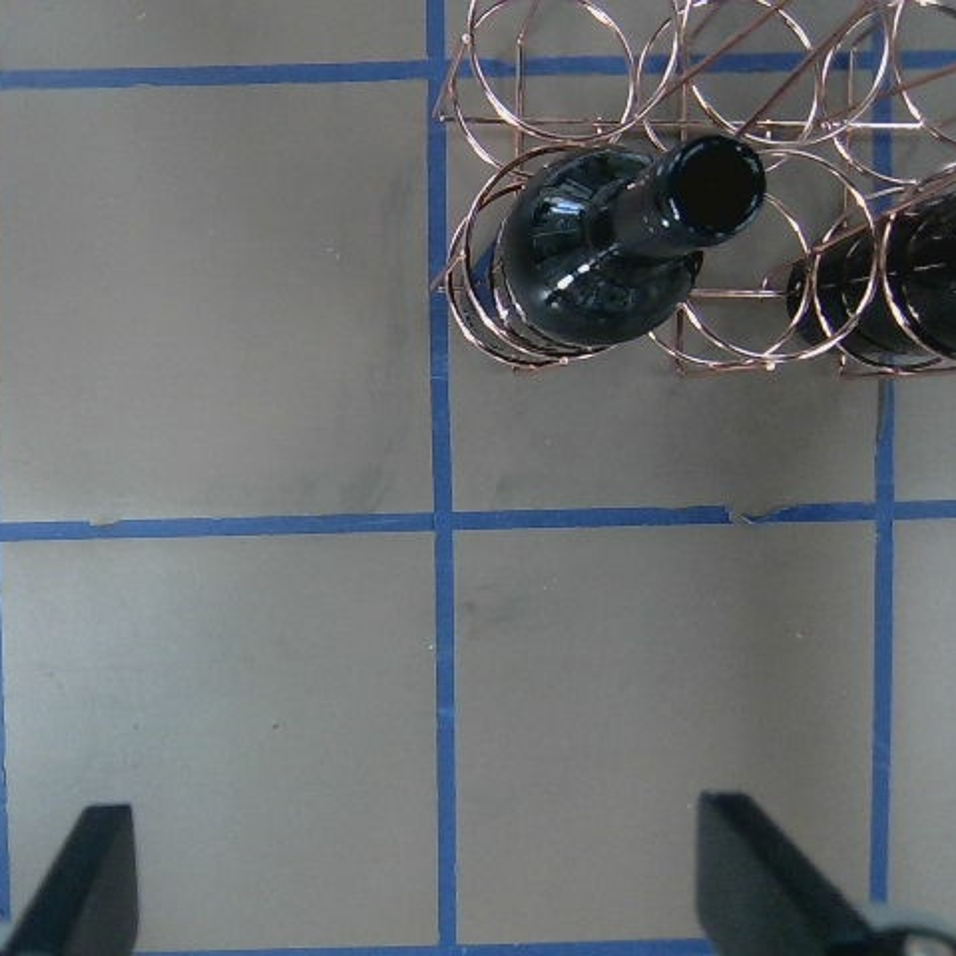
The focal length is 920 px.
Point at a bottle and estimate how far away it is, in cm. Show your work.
Position in the image: (604, 234)
Edges: (545, 167), (689, 287)
Span in pixels = sqrt((689 - 545)**2 + (287 - 167)**2) = 187 px
Physical span ~ 6.6 cm
Depth = focal length * physical span / span in pixels = 920 * 6.6 / 187 = 32.5 cm
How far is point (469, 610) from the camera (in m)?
0.497
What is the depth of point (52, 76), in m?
0.483
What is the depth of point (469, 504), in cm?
49.4
